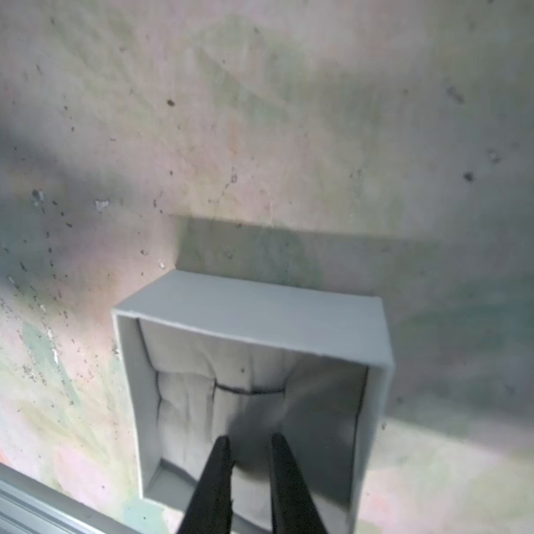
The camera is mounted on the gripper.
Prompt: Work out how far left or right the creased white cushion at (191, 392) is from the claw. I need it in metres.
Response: Close to 0.018m to the left.

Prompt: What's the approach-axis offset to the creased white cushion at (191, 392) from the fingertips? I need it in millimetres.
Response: About 11mm, forward only.

